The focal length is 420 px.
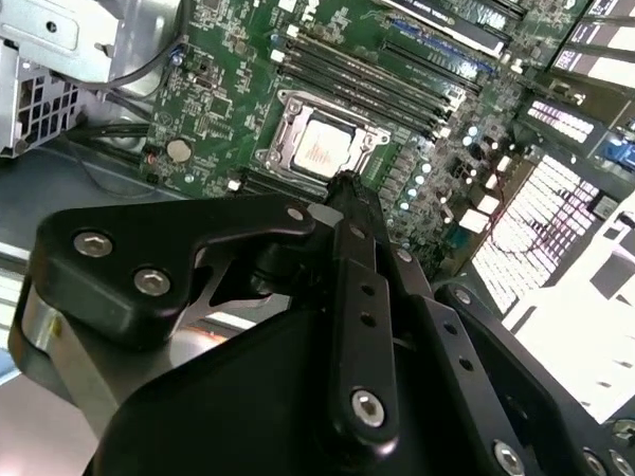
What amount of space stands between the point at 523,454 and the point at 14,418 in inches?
14.02

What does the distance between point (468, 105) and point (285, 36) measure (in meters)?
0.162

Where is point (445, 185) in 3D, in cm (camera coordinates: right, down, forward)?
(11.9, -4.9, 38.8)

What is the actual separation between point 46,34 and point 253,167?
0.177 m

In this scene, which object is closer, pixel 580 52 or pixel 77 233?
pixel 77 233

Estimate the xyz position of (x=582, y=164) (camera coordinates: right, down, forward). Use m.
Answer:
(0.185, -0.051, 0.286)

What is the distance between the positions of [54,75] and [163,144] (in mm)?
93

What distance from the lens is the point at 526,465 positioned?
66 millimetres

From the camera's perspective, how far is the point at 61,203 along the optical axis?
31.0cm

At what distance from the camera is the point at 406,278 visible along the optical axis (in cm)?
11.5

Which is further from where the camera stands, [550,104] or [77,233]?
[550,104]

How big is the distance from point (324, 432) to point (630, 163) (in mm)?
267

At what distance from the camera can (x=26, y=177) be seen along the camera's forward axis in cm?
31.8

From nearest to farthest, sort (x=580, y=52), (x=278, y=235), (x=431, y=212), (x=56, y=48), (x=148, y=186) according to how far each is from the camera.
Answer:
(x=278, y=235) < (x=56, y=48) < (x=580, y=52) < (x=148, y=186) < (x=431, y=212)

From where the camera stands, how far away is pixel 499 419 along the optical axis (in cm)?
7.4

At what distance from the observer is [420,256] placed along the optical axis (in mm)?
426

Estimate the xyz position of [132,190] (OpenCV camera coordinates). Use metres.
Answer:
(-0.159, -0.041, 0.362)

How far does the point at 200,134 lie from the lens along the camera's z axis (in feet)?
1.189

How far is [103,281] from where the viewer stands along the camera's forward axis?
7.0 centimetres

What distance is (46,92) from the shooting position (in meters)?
0.304

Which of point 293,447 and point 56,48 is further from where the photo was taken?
point 56,48

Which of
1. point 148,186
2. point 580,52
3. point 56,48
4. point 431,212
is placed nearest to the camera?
point 56,48

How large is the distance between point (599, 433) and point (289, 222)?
0.084m
